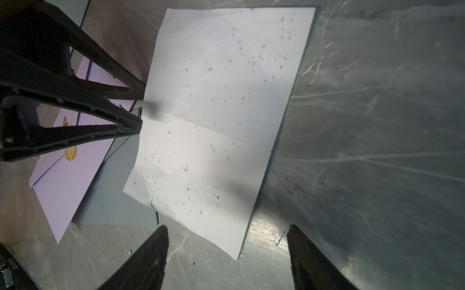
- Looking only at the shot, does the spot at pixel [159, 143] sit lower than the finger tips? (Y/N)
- N
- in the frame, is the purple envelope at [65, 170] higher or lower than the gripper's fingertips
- higher
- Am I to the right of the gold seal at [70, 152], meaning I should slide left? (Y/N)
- Y
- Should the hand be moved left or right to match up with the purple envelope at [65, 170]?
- left
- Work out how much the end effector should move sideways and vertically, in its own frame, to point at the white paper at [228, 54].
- left 1 mm, then up 87 mm
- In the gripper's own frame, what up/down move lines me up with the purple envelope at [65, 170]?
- down 36 mm
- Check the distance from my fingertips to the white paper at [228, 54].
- 118 mm
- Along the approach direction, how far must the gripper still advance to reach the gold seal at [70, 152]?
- 112 mm
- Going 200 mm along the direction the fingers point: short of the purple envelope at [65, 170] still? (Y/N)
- N
